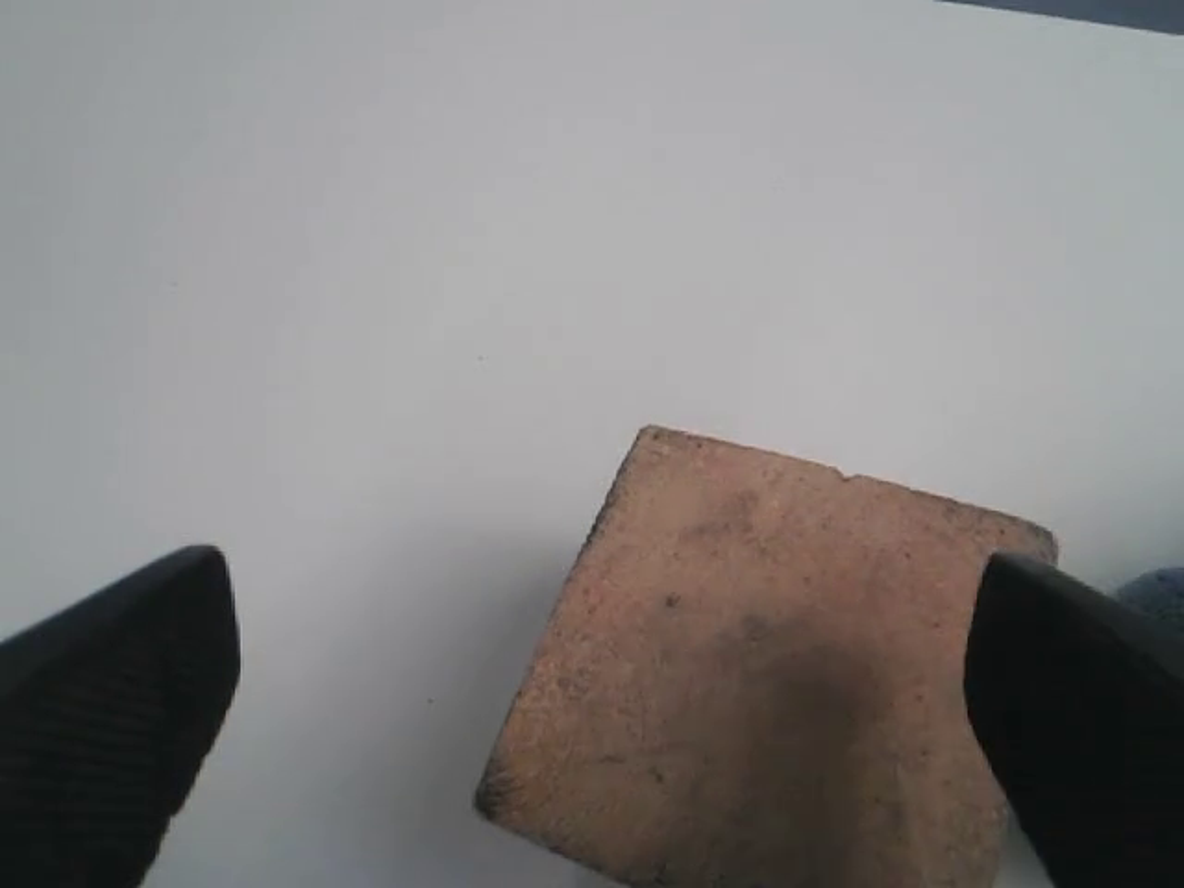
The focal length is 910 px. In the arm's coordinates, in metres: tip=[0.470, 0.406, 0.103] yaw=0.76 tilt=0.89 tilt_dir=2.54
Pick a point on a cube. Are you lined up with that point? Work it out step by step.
Cube: at (757, 685)
Going straight down, the gripper lands at: (638, 703)
Error right in the picture ≈ 0.019 m
Error up in the picture ≈ 0.003 m
Picture right, in the arm's axes = (cos(yaw), sin(yaw)) = (cos(0.76), sin(0.76)) = (0.725, 0.689)
Picture up, in the arm's axes = (-sin(yaw), cos(yaw)) = (-0.689, 0.725)
Move = error right · picture right + error up · picture up = 0.019 · (0.725, 0.689) + 0.003 · (-0.689, 0.725) = (0.012, 0.015) m
Goal = tip + move = (0.470, 0.406) + (0.012, 0.015) = (0.482, 0.421) m
Length of the move = √(0.012² + 0.015²) = 0.019 m
Lined up (within 0.02 m)? 0.019 < 0.02, so yes
